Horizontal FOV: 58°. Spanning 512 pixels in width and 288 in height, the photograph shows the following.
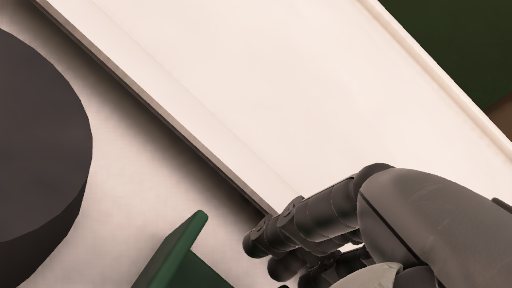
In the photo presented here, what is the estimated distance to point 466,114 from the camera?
2.022ft

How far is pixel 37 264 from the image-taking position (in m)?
0.14

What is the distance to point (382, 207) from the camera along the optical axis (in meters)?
0.10

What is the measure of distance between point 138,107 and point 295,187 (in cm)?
10.2

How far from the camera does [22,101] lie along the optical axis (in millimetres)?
145

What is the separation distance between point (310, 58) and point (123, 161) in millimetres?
230

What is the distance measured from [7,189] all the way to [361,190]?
9.5 cm

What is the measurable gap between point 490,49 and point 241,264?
226.3 cm

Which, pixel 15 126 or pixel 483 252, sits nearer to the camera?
pixel 483 252

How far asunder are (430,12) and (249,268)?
7.167ft

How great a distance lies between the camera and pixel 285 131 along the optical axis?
302 mm

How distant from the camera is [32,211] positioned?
0.13m

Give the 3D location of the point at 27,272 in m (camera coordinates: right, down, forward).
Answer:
(-0.069, 0.039, 0.140)

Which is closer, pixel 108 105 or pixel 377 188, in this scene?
pixel 377 188

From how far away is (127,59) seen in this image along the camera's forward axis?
21.3cm

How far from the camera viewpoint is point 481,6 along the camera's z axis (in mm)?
2061

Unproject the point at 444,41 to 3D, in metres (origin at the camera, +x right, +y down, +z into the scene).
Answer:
(0.893, -0.486, 2.182)

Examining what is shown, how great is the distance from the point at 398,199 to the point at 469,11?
7.499 ft

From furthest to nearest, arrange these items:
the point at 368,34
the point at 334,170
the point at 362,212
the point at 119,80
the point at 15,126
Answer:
1. the point at 368,34
2. the point at 334,170
3. the point at 119,80
4. the point at 15,126
5. the point at 362,212

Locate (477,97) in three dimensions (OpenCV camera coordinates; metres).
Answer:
(1.090, -0.229, 2.265)

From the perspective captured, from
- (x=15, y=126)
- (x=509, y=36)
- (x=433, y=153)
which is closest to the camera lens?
(x=15, y=126)

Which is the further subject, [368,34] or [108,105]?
[368,34]

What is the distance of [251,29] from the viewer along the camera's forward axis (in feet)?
1.16
